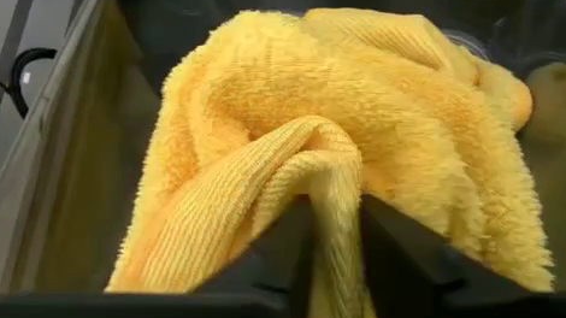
Tell me whether the surface at column 217, row 235 is closer to the camera than the surface at column 537, row 58. Answer in JSON. -> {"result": true}
Which one is more distant from the lens: the surface at column 408, row 284 or the surface at column 230, row 141? Answer in JSON. -> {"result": "surface at column 230, row 141"}
Less than 11 cm from the camera: is that where the surface at column 391, row 292 is? Answer in JSON. -> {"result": true}
Find the depth of the surface at column 101, row 168. (in cm) Answer in JSON. -> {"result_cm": 21.6}
Camera-to-surface at column 514, row 65 range, in cm? Answer in JSON. -> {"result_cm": 18.4}
How far apart, point to point, are the surface at column 537, row 58 and the surface at column 514, row 65, in cm? Answer in JSON. -> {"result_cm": 1.1}
